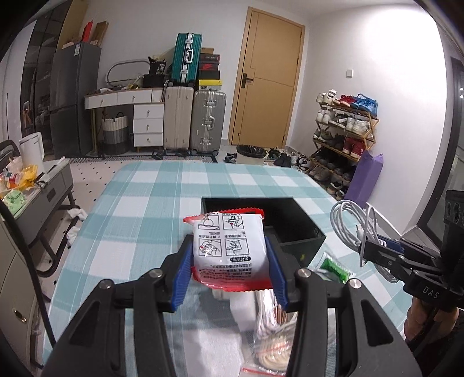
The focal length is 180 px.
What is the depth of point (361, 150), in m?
1.200
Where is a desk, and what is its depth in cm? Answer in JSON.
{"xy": [139, 203], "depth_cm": 36.4}
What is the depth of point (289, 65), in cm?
201.9
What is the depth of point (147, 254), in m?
0.254
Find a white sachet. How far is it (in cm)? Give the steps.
Location: (229, 246)
Edges: (193, 256), (266, 247)
Size in the image = √((266 - 193)² + (256 - 247)²) = 74 px
Physical size ≈ 4.4 cm
Depth = focal length · physical size / size in the image = 180 · 4.4 / 74 = 10.7 cm
